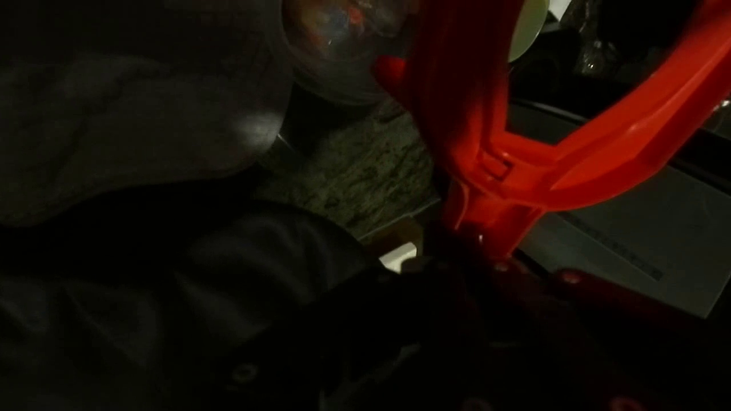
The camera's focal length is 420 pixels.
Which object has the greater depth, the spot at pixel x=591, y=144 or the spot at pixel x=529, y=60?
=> spot at pixel x=529, y=60
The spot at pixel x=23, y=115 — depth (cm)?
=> 26.9
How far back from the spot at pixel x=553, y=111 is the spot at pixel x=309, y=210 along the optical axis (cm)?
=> 8.0
